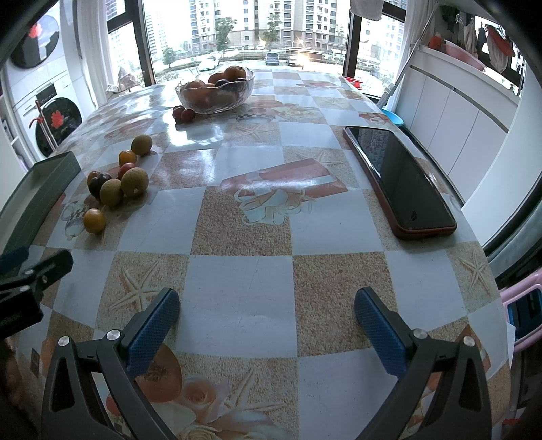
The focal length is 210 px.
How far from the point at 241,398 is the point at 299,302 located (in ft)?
0.209

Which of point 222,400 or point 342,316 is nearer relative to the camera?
point 222,400

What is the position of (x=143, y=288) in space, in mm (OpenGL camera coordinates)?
(-80, -38, -116)

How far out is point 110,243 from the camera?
13.7 centimetres

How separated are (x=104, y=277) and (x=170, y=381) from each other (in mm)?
91

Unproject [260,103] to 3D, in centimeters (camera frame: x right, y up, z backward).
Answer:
(-0.8, 20.4, -28.8)

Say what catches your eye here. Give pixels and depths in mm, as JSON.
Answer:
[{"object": "table", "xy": [237, 271], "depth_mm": 124}]

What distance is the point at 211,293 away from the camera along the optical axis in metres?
0.116

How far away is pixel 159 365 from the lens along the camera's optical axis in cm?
8.8

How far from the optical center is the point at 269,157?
0.631 ft

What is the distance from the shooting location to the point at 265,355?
9.5cm

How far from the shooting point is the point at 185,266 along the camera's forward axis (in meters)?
0.126

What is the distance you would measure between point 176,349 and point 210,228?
84 mm

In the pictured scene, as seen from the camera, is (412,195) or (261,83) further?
(261,83)

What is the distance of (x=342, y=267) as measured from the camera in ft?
0.407

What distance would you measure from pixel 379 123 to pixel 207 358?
34.6 cm

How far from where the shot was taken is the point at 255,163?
18.7cm

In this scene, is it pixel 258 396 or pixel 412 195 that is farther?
pixel 412 195
